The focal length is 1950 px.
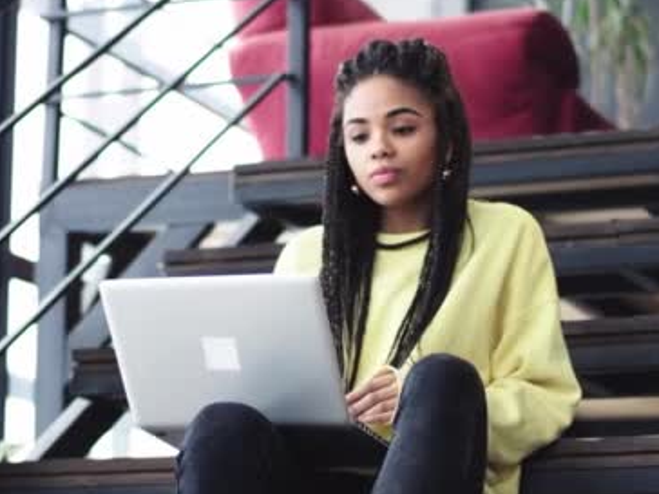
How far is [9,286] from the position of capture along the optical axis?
12.8ft

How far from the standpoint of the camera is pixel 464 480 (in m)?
1.96

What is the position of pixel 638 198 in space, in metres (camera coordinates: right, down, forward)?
(0.50, -0.08, 3.13)

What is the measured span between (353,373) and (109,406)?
662 mm

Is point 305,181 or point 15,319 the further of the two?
point 15,319

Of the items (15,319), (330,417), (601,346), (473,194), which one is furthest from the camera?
(15,319)

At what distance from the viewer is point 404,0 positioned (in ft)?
22.8

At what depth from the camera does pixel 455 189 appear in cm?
238

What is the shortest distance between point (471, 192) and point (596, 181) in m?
0.20

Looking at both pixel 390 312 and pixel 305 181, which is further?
pixel 305 181

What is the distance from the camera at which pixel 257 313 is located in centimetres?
211

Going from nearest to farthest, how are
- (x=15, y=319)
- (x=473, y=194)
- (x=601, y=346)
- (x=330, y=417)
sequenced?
(x=330, y=417) < (x=601, y=346) < (x=473, y=194) < (x=15, y=319)

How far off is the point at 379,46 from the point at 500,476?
0.57 meters

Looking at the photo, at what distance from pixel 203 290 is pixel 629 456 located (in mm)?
532

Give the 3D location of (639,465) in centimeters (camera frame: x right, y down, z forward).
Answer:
(35, 25, 222)

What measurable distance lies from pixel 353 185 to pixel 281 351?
0.41 m

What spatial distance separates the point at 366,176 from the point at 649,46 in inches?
165

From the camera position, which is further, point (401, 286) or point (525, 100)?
point (525, 100)

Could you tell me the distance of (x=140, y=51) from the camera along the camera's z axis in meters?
4.58

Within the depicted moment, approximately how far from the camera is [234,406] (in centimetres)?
209

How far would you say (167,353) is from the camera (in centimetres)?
218

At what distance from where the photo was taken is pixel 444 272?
7.69 feet

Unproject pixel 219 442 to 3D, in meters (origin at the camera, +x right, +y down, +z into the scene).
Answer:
(-0.11, 0.20, 2.04)
